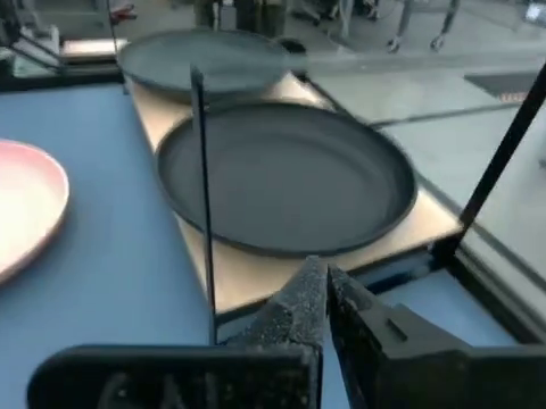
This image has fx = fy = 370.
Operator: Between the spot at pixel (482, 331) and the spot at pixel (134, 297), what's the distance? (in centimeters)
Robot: 25.1 centimeters
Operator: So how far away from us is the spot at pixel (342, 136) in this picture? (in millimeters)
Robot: 339 millimeters
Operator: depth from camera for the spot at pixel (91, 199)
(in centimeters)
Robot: 33.1 centimeters
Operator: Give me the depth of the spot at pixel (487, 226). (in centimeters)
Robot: 162.1 centimeters
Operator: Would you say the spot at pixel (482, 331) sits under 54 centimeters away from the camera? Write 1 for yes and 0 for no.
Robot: 1
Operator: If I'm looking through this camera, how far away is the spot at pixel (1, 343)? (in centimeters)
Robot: 22.8 centimeters
